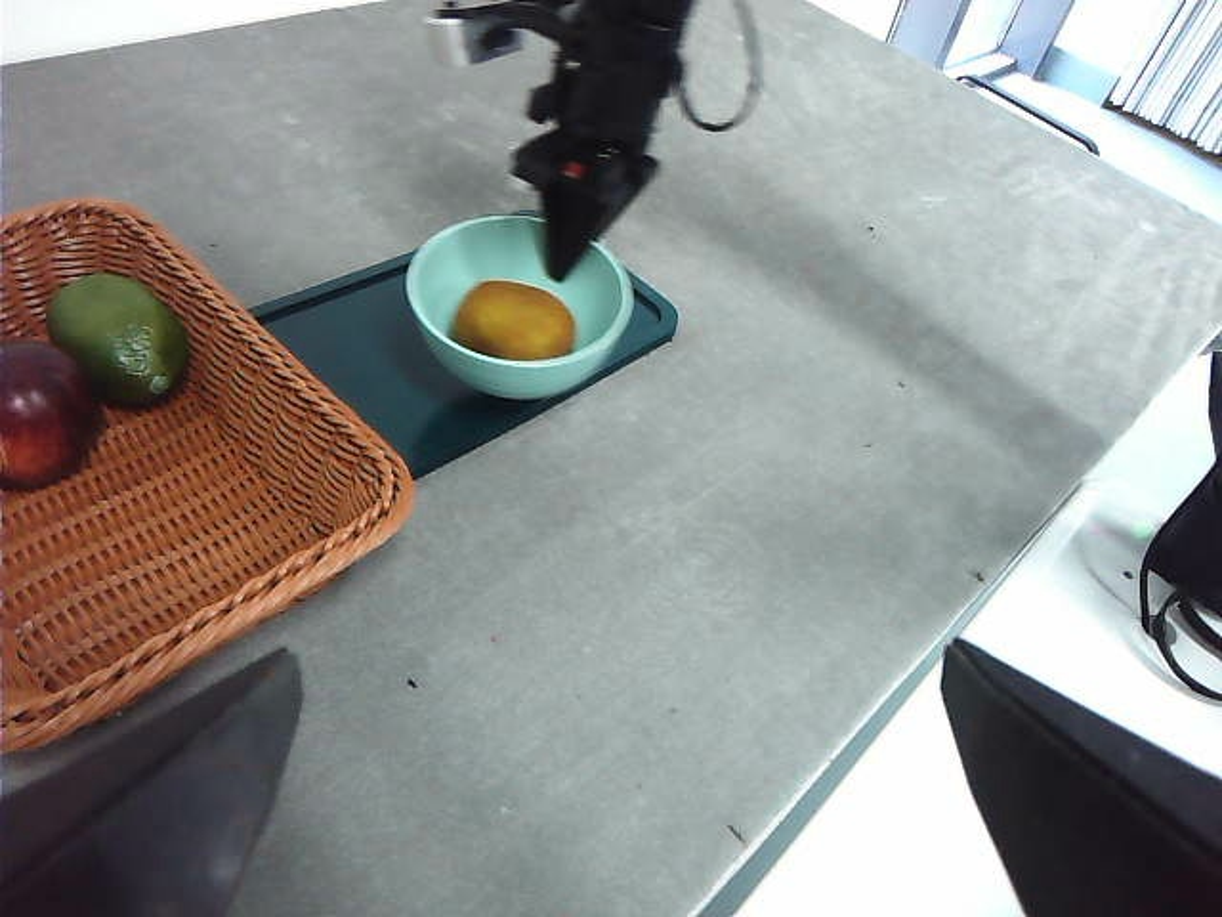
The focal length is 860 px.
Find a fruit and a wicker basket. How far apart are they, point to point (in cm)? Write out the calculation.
Fruit: at (107, 319), depth: about 42.8 cm
Wicker basket: at (218, 501), depth: about 43.4 cm
Offset across the image: about 10.3 cm
Depth offset = 43.4 - 42.8 = 0.6 cm
Total distance = sqrt(offset across the image^2 + depth offset^2) = sqrt(10.3^2 + 0.6^2) = 10.3 cm
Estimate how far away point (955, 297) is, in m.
0.694
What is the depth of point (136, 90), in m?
0.679
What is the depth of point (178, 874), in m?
0.094
